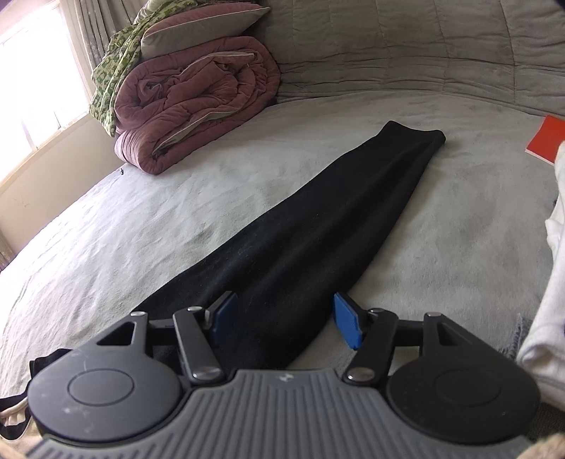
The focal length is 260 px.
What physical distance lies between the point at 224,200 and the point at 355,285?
0.689 ft

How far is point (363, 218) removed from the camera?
0.644 feet

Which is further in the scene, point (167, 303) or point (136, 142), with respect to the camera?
point (136, 142)

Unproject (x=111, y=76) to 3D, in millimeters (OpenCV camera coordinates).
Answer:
(-599, -545, 636)

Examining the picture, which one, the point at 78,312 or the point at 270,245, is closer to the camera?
the point at 270,245

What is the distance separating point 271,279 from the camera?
0.16 m

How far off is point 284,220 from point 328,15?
0.61m

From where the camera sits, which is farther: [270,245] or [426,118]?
[426,118]

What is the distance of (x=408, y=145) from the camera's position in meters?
0.26

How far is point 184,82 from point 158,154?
20.7cm

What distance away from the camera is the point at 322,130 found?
39.4 centimetres

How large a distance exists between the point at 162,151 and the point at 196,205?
1.215ft

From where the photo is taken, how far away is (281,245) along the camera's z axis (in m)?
0.18

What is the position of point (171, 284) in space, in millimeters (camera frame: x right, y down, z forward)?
(-89, 39, 192)

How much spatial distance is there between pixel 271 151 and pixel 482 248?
32.6 cm

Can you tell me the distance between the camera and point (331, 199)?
0.22 m

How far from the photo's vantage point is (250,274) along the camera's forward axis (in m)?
0.17

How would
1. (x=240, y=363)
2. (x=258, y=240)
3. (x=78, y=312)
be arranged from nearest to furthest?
(x=240, y=363)
(x=258, y=240)
(x=78, y=312)

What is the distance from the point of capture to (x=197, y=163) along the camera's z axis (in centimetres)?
51.0

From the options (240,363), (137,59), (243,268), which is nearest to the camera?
(240,363)

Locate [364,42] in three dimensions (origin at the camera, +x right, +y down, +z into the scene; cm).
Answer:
(18.3, -43.8, 46.2)

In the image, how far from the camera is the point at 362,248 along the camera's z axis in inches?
6.76

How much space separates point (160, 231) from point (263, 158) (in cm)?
18.2
